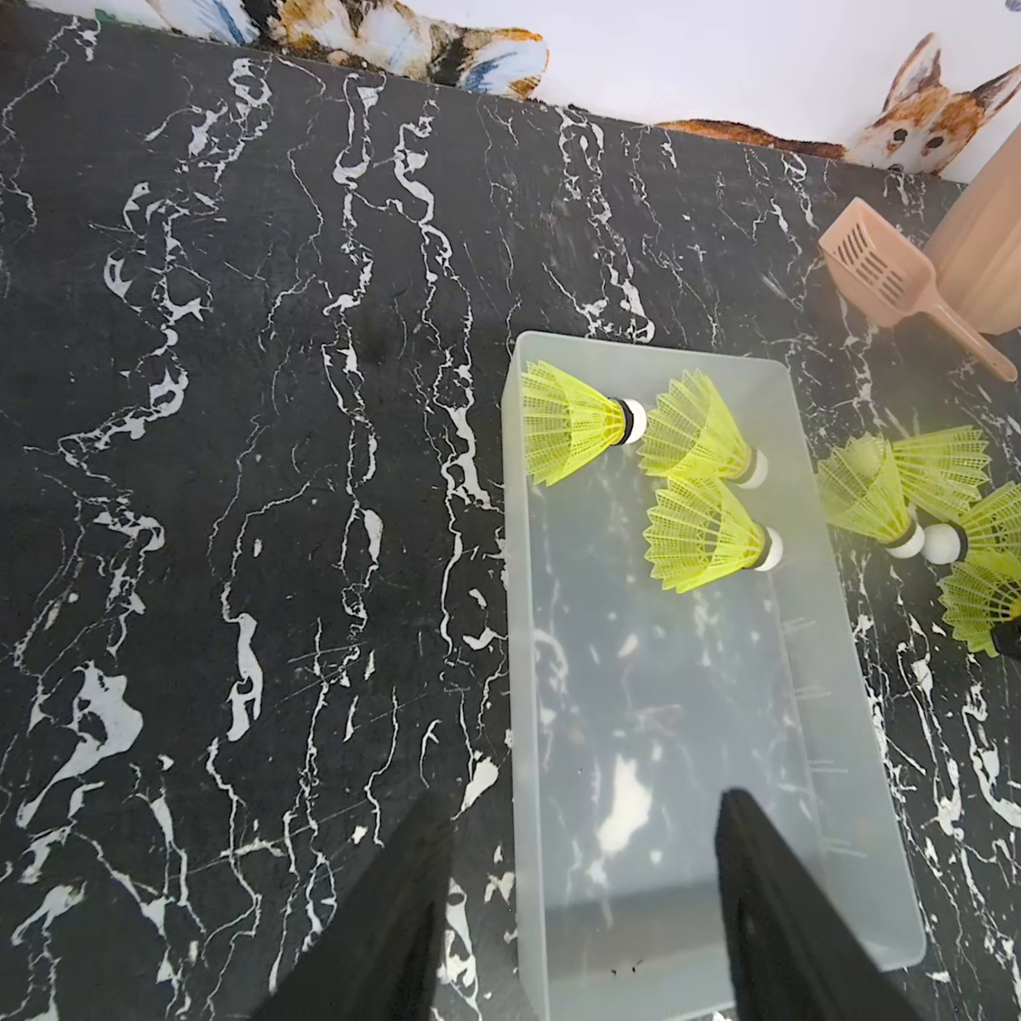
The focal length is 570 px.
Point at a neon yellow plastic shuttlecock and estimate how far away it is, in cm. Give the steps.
Position in the image: (705, 540)
Endpoints: (695, 477), (721, 577)
Apparent span = √((721 - 695)² + (577 - 477)²) = 103 px
Real span ≈ 5.4 cm
Depth = focal length × real span / apparent span = 570 × 5.4 / 103 = 29.9 cm
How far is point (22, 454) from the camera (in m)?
0.266
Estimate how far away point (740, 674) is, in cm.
32.8
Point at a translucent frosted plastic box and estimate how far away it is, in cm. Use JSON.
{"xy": [700, 693], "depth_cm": 31.6}
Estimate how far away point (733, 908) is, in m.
0.089
